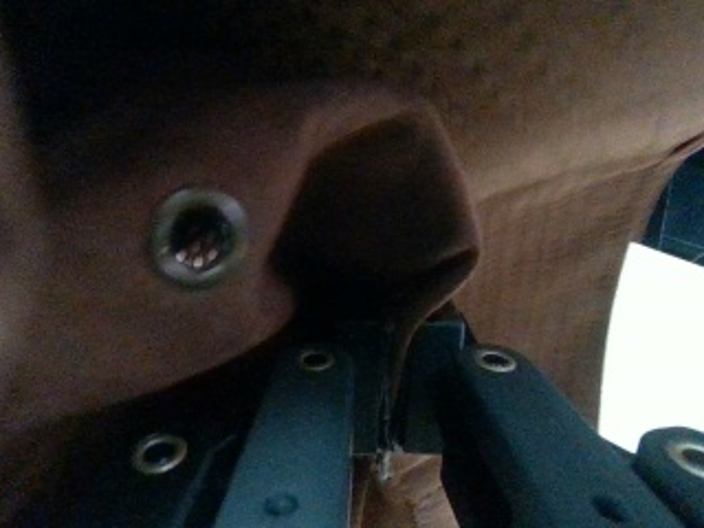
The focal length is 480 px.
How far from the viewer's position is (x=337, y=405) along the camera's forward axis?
6.7cm

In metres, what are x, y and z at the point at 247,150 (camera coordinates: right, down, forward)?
(-0.019, -0.021, 0.086)

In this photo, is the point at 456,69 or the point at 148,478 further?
the point at 456,69

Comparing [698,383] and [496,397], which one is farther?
[698,383]

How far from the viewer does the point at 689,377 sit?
436 mm

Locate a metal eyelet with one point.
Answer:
(196, 234)

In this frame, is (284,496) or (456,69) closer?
(284,496)

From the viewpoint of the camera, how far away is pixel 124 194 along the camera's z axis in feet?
0.211

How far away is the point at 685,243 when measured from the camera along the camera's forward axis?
4.984 ft

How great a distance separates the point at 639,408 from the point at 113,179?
1.508 ft

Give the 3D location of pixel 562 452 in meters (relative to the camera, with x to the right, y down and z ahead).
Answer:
(0.026, 0.023, 0.060)

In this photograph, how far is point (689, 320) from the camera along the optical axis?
20.00 inches

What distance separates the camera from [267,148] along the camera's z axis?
87mm

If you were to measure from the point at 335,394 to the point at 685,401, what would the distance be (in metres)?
0.452

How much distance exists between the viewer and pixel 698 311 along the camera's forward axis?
1.710 feet

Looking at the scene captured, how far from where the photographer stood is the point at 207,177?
6.9cm

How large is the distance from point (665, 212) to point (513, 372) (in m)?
1.793

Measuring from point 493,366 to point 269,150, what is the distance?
54mm
